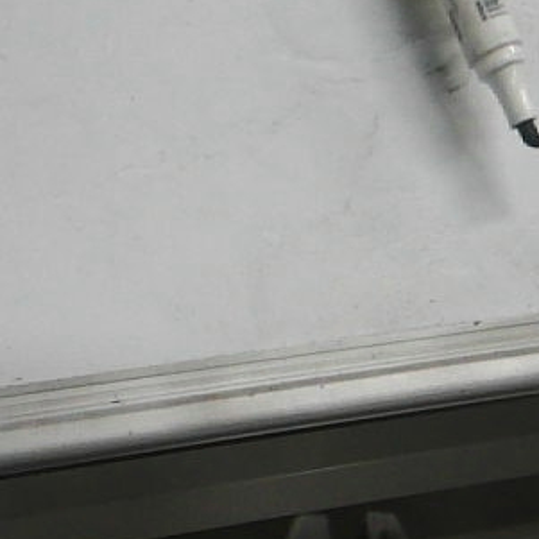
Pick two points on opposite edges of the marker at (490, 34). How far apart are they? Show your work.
Real span ≈ 1.4 cm
Endpoints: (462, 46), (514, 24)
Apparent span = sqrt((514 - 462)^2 + (46 - 24)^2) = 56 px
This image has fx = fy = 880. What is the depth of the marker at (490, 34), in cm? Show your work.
Depth = focal length * real span / apparent span = 880 * 1.4 / 56 = 22.0 cm
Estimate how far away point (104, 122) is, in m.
0.225
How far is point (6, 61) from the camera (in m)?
0.223
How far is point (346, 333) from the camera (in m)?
0.232
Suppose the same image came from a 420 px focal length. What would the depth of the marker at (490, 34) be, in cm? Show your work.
Depth = focal length * real span / apparent span = 420 * 1.4 / 56 = 10.5 cm
